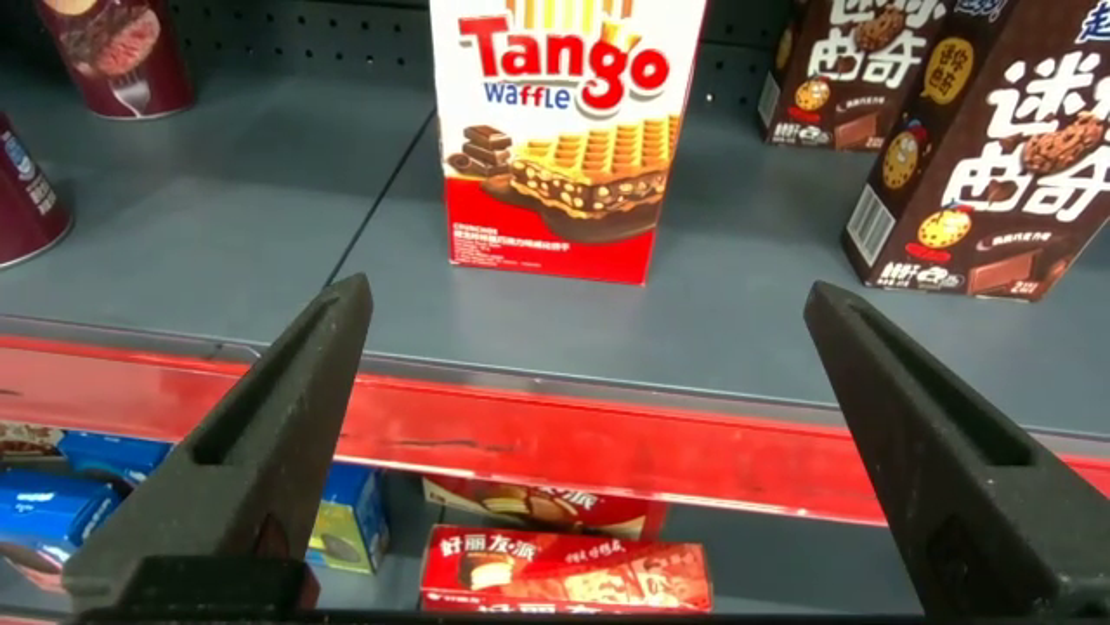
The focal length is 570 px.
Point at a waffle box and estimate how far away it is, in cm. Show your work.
Position in the image: (564, 129)
Edge pixels: (441, 142), (677, 142)
Span in pixels = 677 − 441 = 236 px
Real span ≈ 9.6 cm
Depth = focal length × real span ÷ span in pixels = 570 × 9.6 ÷ 236 = 23.2 cm
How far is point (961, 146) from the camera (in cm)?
23.3
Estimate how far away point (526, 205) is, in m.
0.25
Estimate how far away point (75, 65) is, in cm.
35.6
